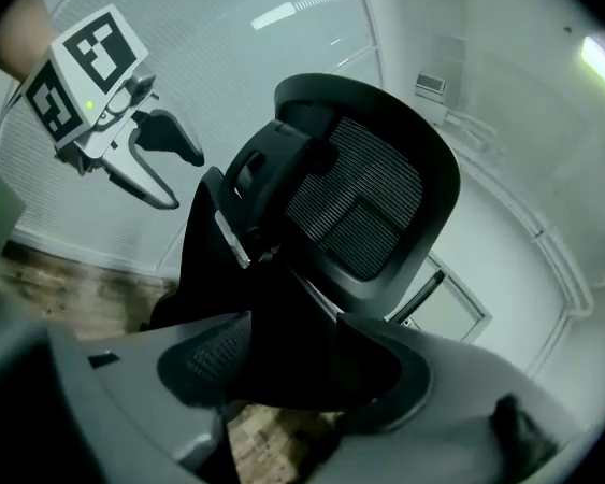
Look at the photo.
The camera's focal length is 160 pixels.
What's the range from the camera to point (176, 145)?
15.5 cm from the camera.
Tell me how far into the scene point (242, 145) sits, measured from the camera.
82.5 cm or so.
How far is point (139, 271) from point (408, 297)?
My estimate is 272.1 cm.
